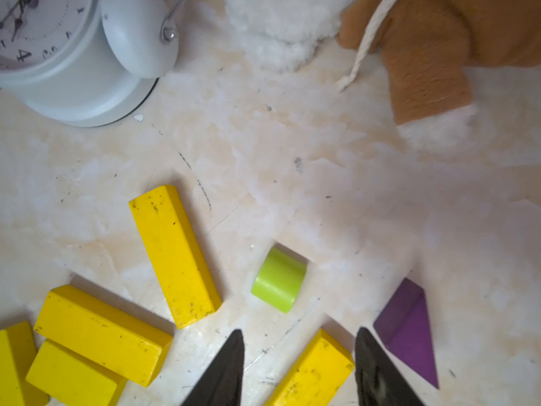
Q: If the lime cylinder at <282, 274> is going to bump into the clock by moving sideways, it has to move which way in the picture, right or left?
[a] right
[b] left
A: b
Q: If you stuck a marker halfway between the lime cylinder at <282, 274> and the clock, which side of the marker would the lime cylinder at <282, 274> be on, right or left?
[a] right
[b] left
A: a
Q: When a scanner sweeps this picture from top to bottom, does it reach the lime cylinder at <282, 274> earlier than the clock?
[a] no
[b] yes
A: a
Q: Suppose the image is a map with north at the bottom. Is the clock north of the lime cylinder at <282, 274>?
[a] no
[b] yes
A: a
